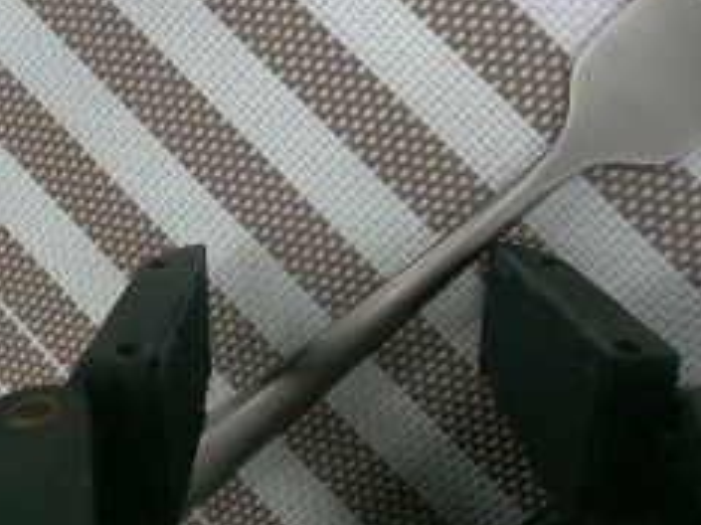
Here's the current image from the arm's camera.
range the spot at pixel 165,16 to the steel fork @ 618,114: 77 millimeters.
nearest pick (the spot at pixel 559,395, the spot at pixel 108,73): The spot at pixel 559,395.
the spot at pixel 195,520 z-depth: 122 millimeters.
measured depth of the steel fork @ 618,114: 102 millimeters.
